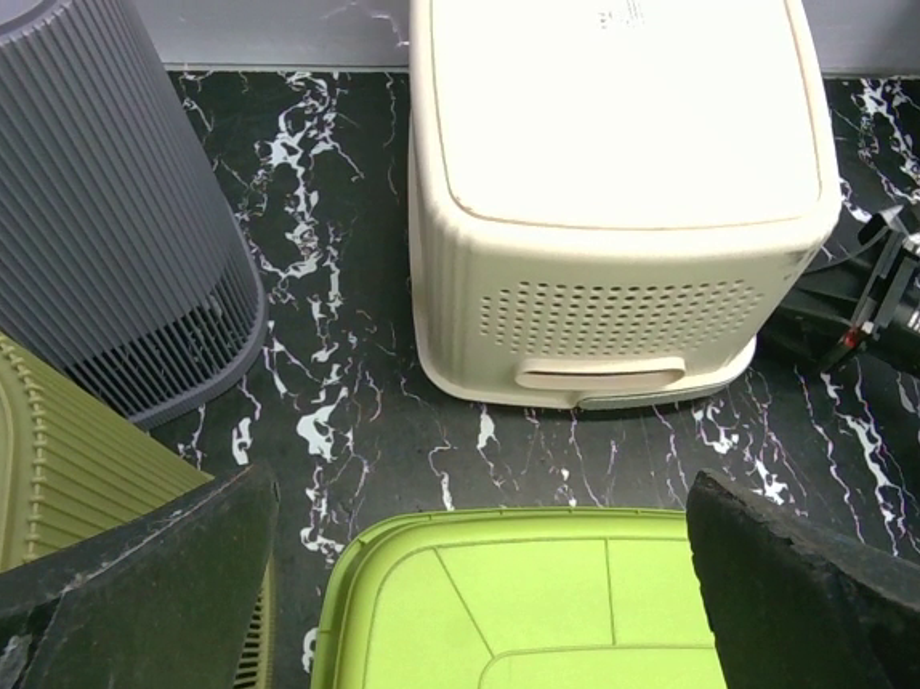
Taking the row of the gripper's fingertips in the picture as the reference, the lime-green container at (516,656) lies below it.
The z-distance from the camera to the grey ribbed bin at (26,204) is 30.0 centimeters.
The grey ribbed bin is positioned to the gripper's left.
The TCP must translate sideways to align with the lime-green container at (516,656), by 1.8 centimeters right.
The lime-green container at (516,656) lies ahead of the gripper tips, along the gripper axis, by 5.8 centimeters.
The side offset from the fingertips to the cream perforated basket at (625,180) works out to 7.7 centimeters right.
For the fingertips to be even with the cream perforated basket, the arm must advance 25.5 centimeters.
